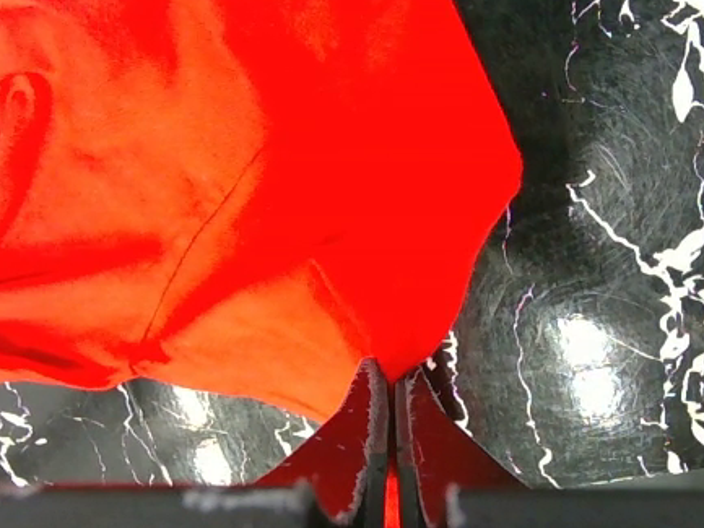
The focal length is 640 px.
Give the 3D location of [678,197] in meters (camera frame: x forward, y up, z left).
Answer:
(0.213, 0.023, -0.113)

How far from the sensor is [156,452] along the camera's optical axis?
0.978 feet

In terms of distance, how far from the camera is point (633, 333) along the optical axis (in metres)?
0.228

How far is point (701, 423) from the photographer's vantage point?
0.753 feet

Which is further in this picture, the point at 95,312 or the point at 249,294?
the point at 95,312

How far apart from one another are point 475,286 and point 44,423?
8.54 inches

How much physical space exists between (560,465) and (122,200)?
0.665 feet

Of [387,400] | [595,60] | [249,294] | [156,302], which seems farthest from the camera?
[156,302]

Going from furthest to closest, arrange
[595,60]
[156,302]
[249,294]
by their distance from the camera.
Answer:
[156,302] → [249,294] → [595,60]

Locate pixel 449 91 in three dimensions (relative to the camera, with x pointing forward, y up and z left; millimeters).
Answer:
(212, 57, -32)

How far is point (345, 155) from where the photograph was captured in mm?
220

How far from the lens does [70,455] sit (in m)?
0.312

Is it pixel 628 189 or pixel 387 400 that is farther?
pixel 628 189

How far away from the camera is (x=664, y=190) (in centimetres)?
21.4

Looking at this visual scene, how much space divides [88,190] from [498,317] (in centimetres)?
16.6

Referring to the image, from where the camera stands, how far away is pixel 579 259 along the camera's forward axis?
0.227m

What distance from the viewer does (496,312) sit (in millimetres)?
240

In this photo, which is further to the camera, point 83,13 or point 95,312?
point 95,312

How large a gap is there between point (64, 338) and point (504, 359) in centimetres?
18.2

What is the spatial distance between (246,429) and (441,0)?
19.1 cm

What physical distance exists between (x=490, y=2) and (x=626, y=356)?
0.446 ft

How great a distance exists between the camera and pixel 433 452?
8.9 centimetres

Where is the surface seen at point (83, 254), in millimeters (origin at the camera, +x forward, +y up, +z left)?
(262, 4, 107)
